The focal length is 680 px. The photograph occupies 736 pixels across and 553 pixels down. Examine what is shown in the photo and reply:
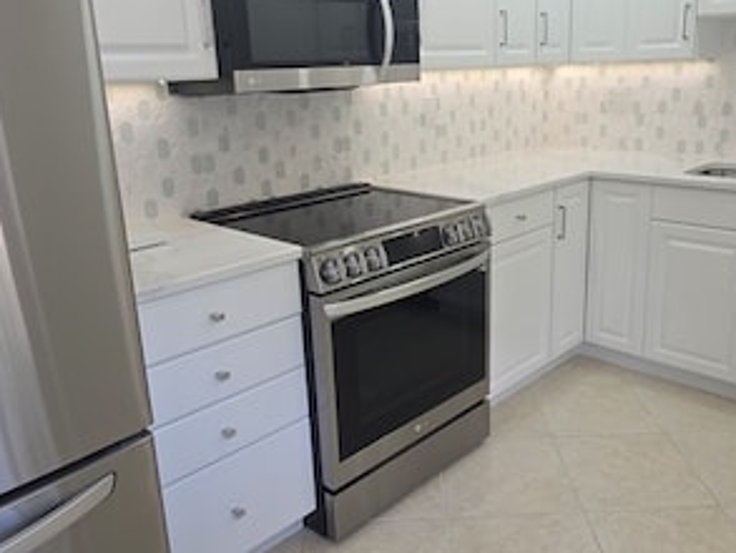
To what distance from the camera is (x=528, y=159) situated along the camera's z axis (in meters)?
3.44

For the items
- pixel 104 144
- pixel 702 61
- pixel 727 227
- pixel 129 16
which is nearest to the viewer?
pixel 104 144

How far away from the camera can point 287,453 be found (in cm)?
206

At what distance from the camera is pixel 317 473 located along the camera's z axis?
7.18 ft

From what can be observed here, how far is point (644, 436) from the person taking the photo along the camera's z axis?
271 cm

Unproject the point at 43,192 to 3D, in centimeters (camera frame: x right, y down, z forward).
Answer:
(-54, -14, 117)

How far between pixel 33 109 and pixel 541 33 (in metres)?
2.65

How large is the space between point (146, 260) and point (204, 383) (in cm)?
37

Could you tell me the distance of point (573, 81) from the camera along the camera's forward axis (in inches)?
145

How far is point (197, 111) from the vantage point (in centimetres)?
236

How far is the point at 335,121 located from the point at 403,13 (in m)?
0.55

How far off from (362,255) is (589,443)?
1.32m

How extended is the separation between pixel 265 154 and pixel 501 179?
1.01 m

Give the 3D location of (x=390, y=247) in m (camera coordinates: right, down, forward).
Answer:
(0.07, -0.09, 2.12)

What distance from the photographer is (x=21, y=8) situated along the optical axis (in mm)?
1109

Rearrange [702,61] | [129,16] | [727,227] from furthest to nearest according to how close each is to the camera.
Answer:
[702,61], [727,227], [129,16]

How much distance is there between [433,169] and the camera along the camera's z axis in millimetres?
3198

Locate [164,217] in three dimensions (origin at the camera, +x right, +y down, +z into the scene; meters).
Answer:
(-0.68, -0.21, 2.34)

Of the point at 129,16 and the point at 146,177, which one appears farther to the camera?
the point at 146,177

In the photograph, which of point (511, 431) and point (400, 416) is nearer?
point (400, 416)

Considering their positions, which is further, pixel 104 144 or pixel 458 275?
pixel 458 275

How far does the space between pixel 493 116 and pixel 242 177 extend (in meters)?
1.54

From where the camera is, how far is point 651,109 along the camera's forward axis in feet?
11.3
